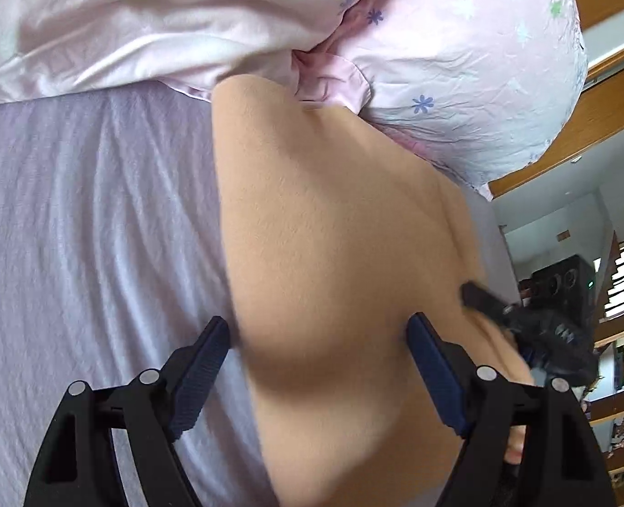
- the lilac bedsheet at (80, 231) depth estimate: 9.0 cm
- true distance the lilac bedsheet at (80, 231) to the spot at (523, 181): 171.2 cm
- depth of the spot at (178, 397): 6.6 cm
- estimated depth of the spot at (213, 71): 12.5 cm
